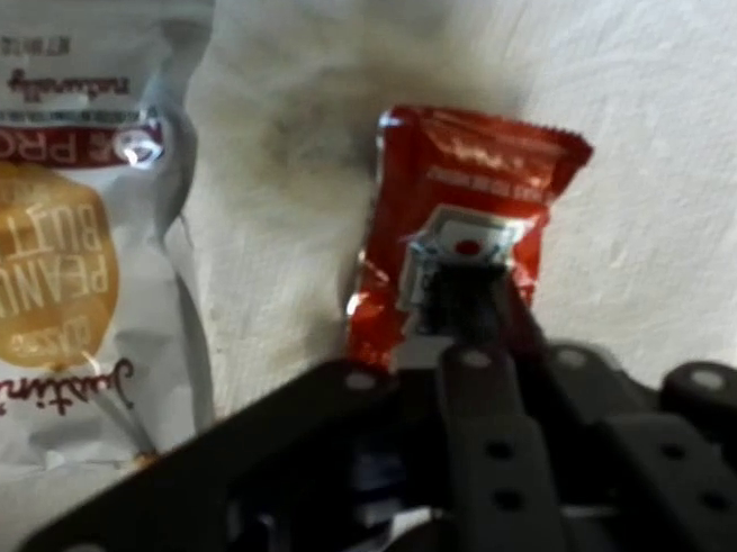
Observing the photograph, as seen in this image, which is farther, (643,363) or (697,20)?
(643,363)

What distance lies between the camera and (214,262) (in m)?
0.162

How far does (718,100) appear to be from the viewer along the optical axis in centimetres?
15.9

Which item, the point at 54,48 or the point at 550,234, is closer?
the point at 54,48

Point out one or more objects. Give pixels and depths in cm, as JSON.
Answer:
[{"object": "white label", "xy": [468, 234], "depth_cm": 15.4}, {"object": "white paper towel", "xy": [643, 256], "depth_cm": 17.2}]

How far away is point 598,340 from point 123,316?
9.8 cm

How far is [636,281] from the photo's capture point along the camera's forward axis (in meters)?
0.174

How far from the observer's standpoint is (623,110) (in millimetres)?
159

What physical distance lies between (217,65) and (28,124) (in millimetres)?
35

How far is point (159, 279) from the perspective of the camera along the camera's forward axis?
0.523 feet

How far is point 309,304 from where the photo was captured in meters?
0.168

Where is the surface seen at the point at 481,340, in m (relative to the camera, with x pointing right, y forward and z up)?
(0.019, 0.144, -0.011)

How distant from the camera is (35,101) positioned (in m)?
0.137

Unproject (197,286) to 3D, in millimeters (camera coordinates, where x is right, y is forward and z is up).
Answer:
(-34, 160, -2)

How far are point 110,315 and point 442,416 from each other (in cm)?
8.0

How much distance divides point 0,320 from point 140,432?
0.037 meters

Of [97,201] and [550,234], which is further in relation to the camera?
[550,234]

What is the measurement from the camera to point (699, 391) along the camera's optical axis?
0.402 ft
